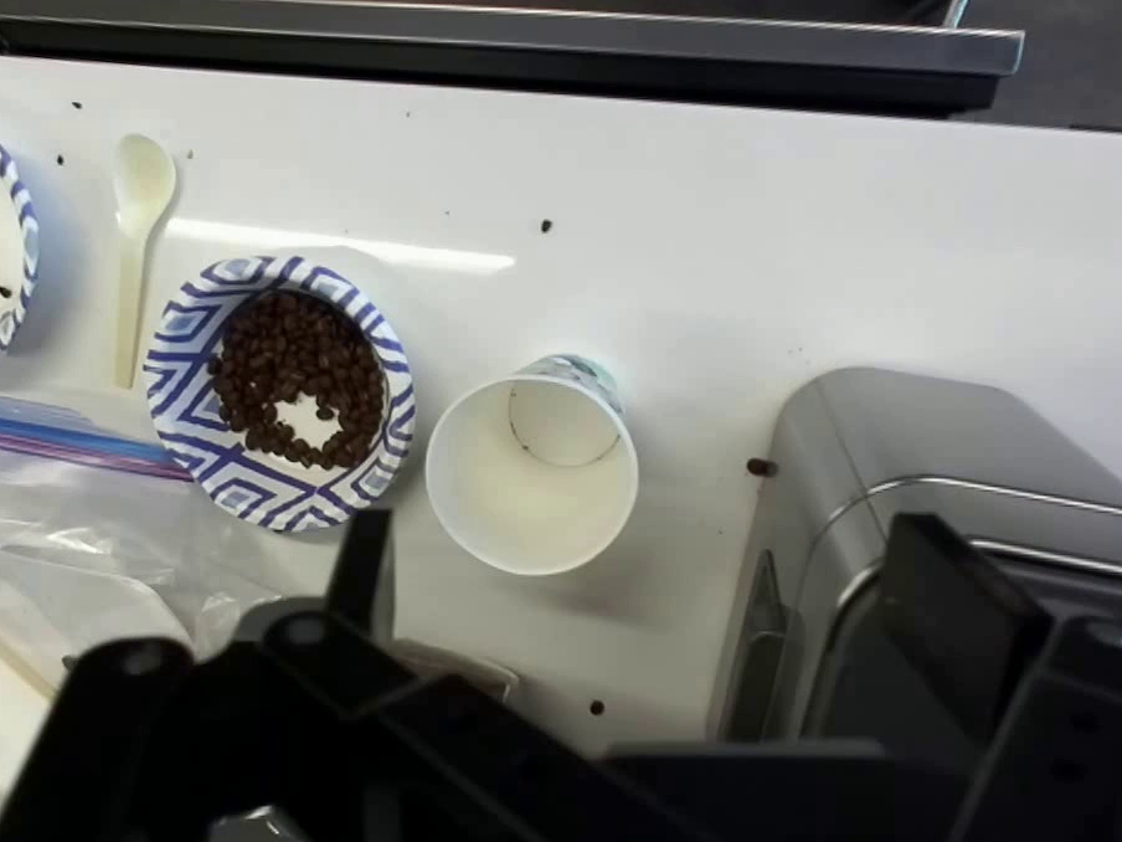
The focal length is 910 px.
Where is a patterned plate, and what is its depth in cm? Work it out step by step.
Pixel: (278, 494)
Opposite edges: (184, 285), (380, 494)
Apparent size = sqrt((380 - 184)^2 + (494 - 285)^2) = 287 px
Real size: about 15.0 cm
Distance = focal length * real size / apparent size = 910 * 15.0 / 287 = 47.6 cm
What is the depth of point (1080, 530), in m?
0.256
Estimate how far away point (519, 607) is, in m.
0.524
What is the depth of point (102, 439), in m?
0.529
